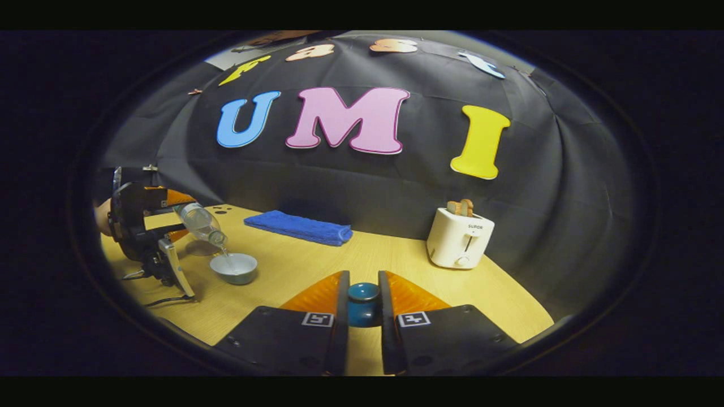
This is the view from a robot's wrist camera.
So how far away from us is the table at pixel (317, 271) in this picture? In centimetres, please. 32.4 centimetres
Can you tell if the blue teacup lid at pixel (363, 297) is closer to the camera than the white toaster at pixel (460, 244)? yes
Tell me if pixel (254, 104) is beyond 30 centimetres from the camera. yes
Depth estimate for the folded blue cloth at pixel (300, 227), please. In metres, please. 0.518 metres
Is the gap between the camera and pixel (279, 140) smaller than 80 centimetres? yes
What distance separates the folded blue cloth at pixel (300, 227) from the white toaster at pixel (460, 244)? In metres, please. 0.435 metres
